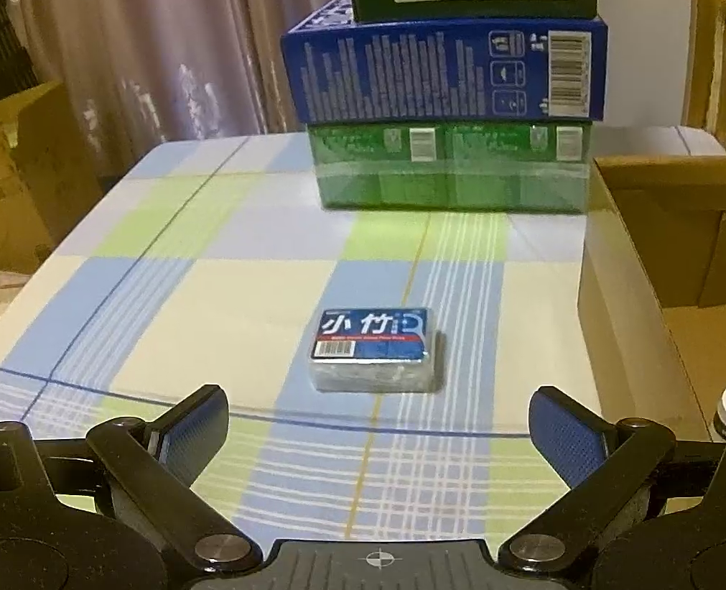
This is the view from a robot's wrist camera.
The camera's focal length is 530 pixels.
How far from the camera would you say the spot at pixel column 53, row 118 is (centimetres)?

The spot at pixel column 53, row 118 is at a depth of 106.0 centimetres.

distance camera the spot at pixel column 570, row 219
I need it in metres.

In this image, the depth of the spot at pixel column 570, row 219 is roughly 0.473 metres.

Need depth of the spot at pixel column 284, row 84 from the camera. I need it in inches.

The spot at pixel column 284, row 84 appears at a camera distance of 55.3 inches.

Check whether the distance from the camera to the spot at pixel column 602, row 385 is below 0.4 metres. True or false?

True

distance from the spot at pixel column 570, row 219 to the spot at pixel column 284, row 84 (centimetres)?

The segment joining the spot at pixel column 570, row 219 and the spot at pixel column 284, row 84 has a length of 114.3 centimetres.

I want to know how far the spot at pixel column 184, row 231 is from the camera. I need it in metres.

The spot at pixel column 184, row 231 appears at a camera distance of 0.556 metres.

